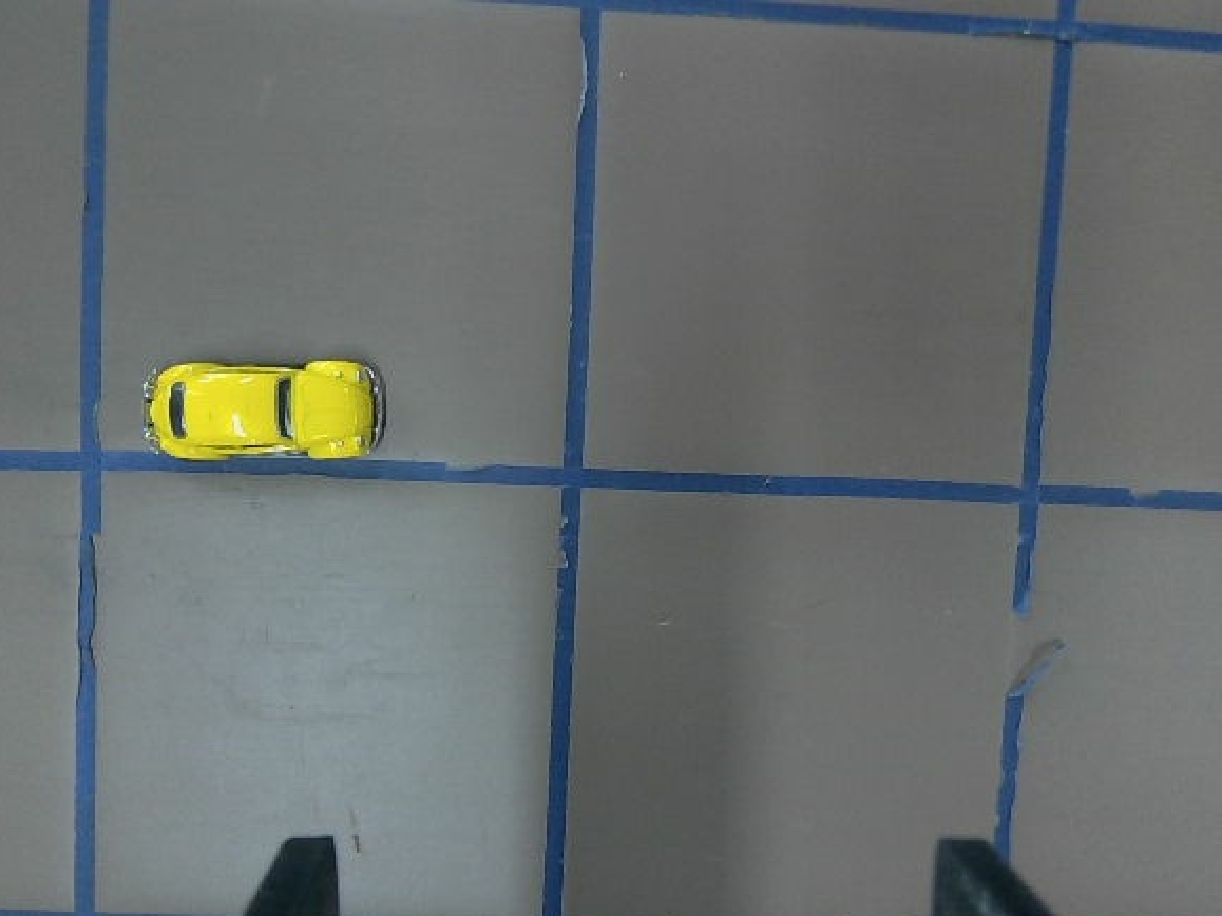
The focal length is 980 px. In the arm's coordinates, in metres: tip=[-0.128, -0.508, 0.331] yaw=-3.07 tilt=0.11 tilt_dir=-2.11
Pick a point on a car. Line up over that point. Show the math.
Car: at (205, 410)
Where the gripper would land: (542, 605)
Error right in the image ≈ -0.155 m
Error up in the image ≈ 0.100 m
Image right, in the arm's axes = (cos(yaw), sin(yaw)) = (cos(-3.07), sin(-3.07)) = (-0.997, -0.072)
Image up, in the arm's axes = (-sin(yaw), cos(yaw)) = (0.072, -0.997)
Move = error right * image right + error up * image up = -0.155 * (-0.997, -0.072) + 0.100 * (0.072, -0.997) = (0.162, -0.089) m
Target = tip + move = (-0.128, -0.508) + (0.162, -0.089) = (0.034, -0.597) m
Length of the move = sqrt(0.162^2 + (-0.089)^2) = 0.185 m
Already lined up (within 0.02 m)? 0.185 >= 0.02, so no
